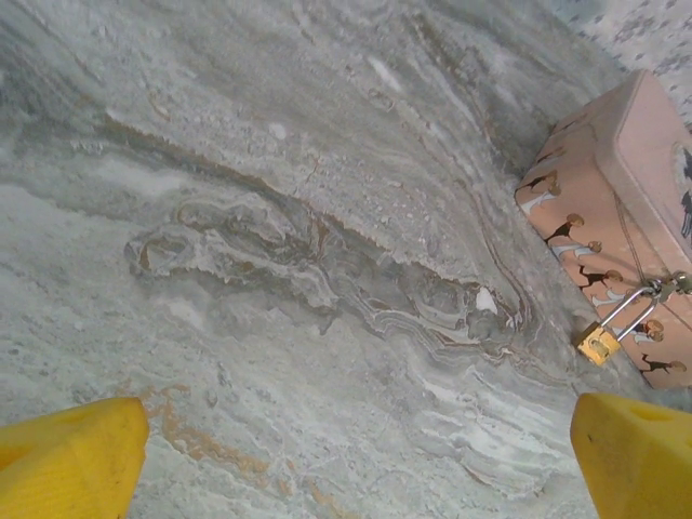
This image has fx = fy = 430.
In this image, the padlock at (x=598, y=343) sits on the gripper's right.
Looking down the gripper's axis, the fingertips are behind the padlock at (x=598, y=343) by 20.3 centimeters.
